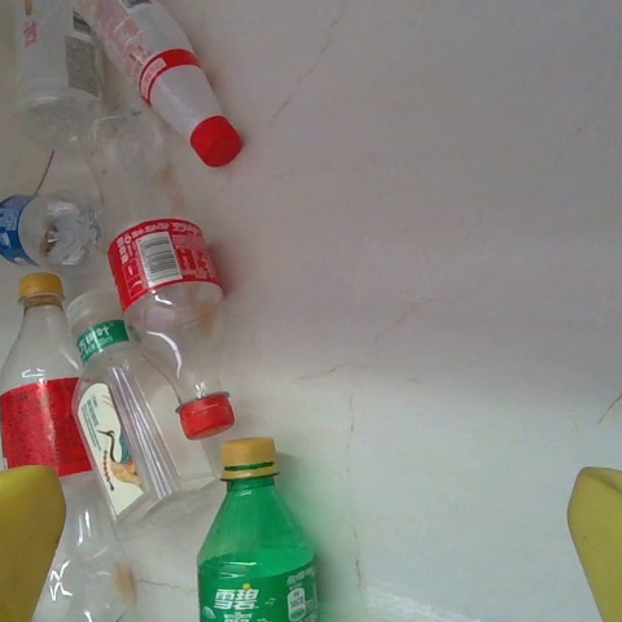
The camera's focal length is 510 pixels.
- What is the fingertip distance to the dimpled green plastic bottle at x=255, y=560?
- Close to 176 millimetres.
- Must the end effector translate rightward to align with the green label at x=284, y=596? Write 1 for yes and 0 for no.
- 0
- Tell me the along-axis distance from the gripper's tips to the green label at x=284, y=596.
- 86 millimetres more.
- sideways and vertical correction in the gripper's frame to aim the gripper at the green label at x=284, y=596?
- It's 14 millimetres to the left and 159 millimetres down.
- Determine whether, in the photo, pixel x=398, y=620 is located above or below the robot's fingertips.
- Pixel x=398, y=620 appears below the robot's fingertips in the photo.
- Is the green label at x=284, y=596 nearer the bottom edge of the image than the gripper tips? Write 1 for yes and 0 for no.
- 1.
